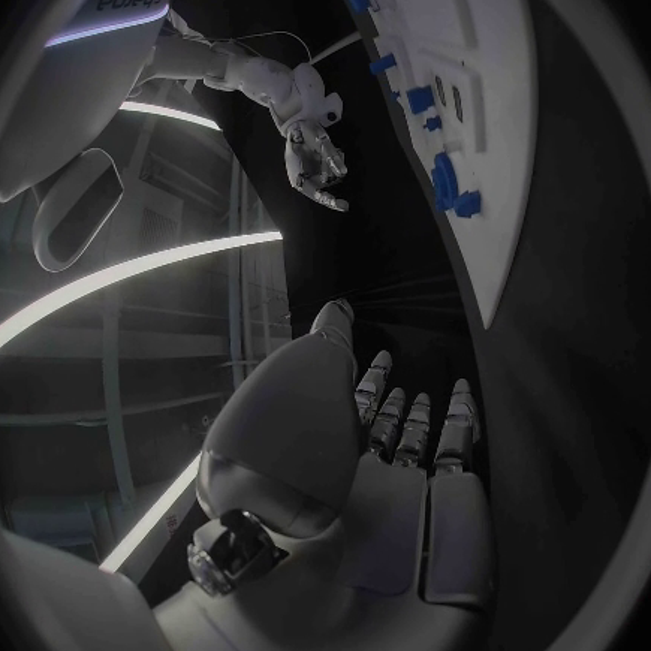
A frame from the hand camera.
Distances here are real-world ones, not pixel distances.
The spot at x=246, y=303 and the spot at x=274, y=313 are 0.43 metres apart.
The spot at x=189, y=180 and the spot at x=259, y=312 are 1.86 metres apart.
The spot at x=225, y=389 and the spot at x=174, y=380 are 0.61 metres apart.
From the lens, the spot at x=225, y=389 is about 2.19 metres away.
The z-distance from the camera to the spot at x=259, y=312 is 2.61 metres.
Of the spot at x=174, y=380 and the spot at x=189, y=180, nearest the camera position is the spot at x=174, y=380.
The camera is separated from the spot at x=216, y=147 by 2.69 metres.
